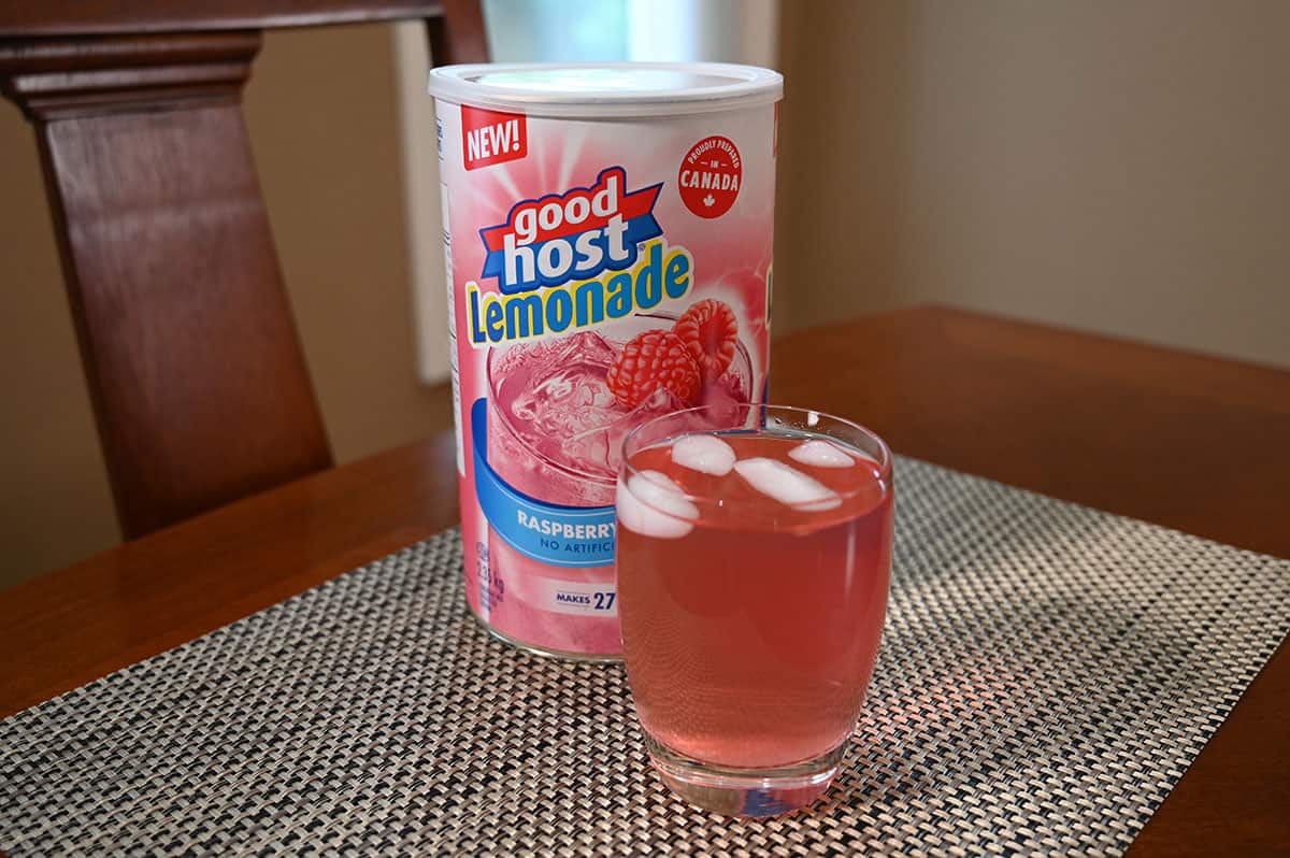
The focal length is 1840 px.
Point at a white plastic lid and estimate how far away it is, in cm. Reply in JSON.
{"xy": [607, 88], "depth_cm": 61.0}
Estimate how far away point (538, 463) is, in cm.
63.2
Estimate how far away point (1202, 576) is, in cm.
72.6
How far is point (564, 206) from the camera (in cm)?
60.4
